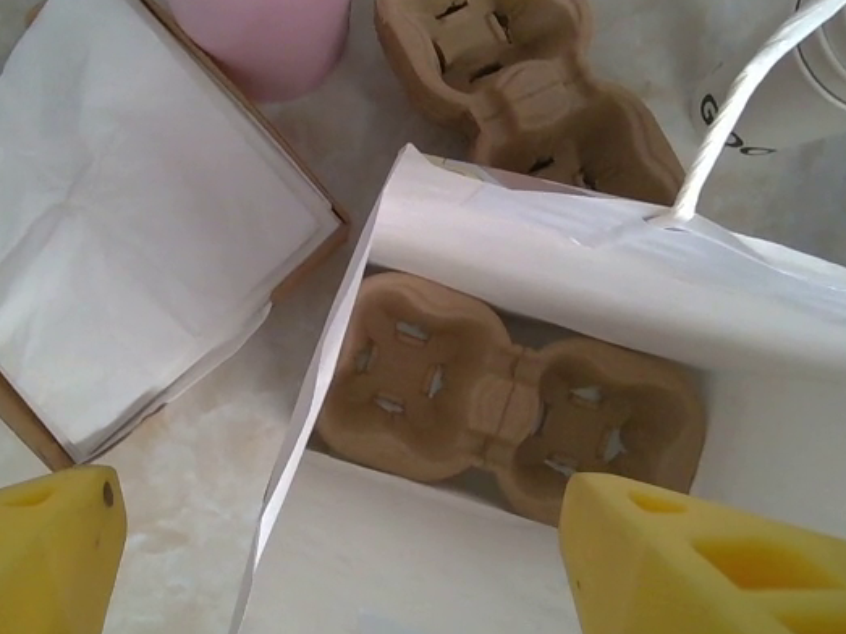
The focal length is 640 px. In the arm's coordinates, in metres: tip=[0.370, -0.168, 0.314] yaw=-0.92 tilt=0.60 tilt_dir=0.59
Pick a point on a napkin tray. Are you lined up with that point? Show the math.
Napkin tray: at (76, 230)
Where the gripper would land if lowered straight down: (323, 401)
Error right in the picture ~ -0.137 m
Error up in the picture ~ 0.091 m
Picture right, in the arm's axes = (cos(yaw), sin(yaw)) = (cos(-0.92), sin(-0.92)) = (0.606, -0.796)
Picture up, in the arm's axes = (-sin(yaw), cos(yaw)) = (0.796, 0.606)
Move = error right * picture right + error up * picture up = -0.137 * (0.606, -0.796) + 0.091 * (0.796, 0.606) = (-0.011, 0.164) m
Target = tip + move = (0.370, -0.168) + (-0.011, 0.164) = (0.359, -0.004) m
Length of the move = sqrt((-0.011)**2 + 0.164**2) = 0.164 m
Lined up (within 0.02 m)? 0.164 >= 0.02, so no
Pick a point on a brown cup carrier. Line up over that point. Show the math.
Brown cup carrier: at (513, 393)
Where the gripper would land if lowered straight down: (323, 401)
Error right in the picture ~ 0.104 m
Error up in the picture ~ 0.005 m
Picture right, in the arm's axes = (cos(yaw), sin(yaw)) = (cos(-0.92), sin(-0.92)) = (0.606, -0.796)
Picture up, in the arm's axes = (-sin(yaw), cos(yaw)) = (0.796, 0.606)
Move = error right * picture right + error up * picture up = 0.104 * (0.606, -0.796) + 0.005 * (0.796, 0.606) = (0.067, -0.080) m
Target = tip + move = (0.370, -0.168) + (0.067, -0.080) = (0.437, -0.248) m
Length of the move = sqrt(0.067**2 + (-0.080)**2) = 0.104 m
Lined up already (within 0.02 m)? 0.104 >= 0.02, so no
